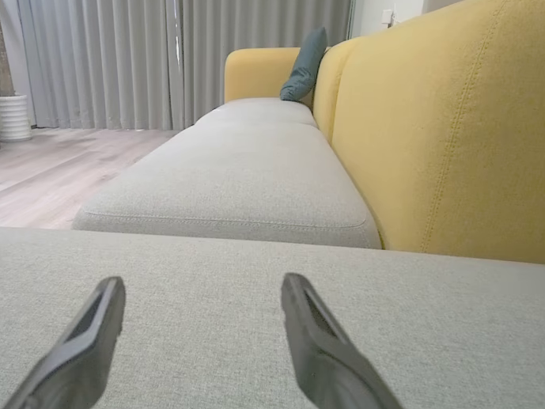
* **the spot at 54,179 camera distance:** 2080 mm.
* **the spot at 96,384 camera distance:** 76 mm.
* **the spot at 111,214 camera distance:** 662 mm.
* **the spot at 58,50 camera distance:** 3688 mm.
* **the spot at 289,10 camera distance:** 3635 mm.
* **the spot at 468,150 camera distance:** 569 mm.
